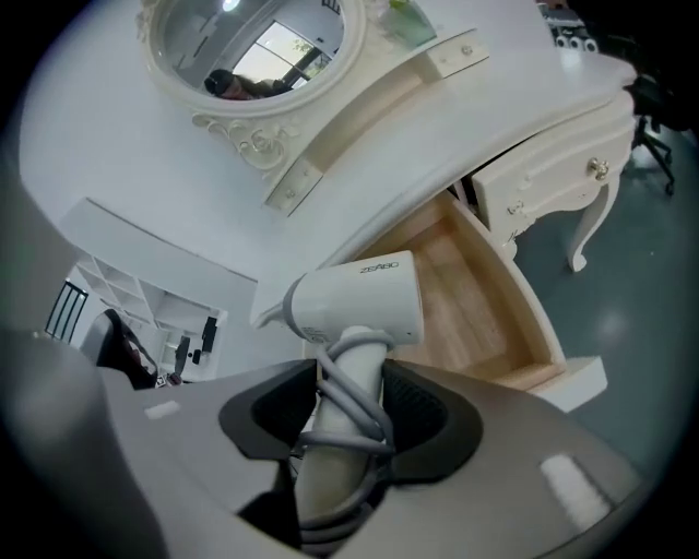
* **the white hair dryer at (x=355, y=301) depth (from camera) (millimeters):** 100
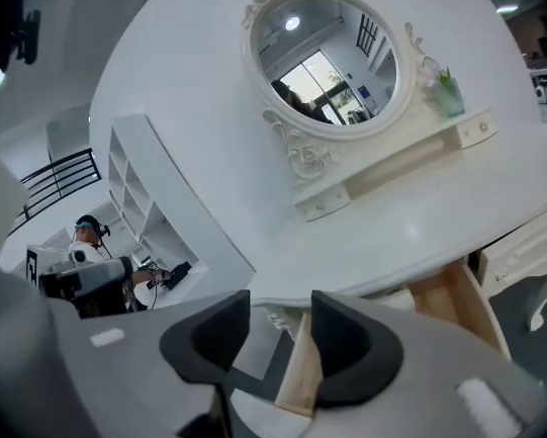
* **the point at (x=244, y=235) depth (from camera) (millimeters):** 946
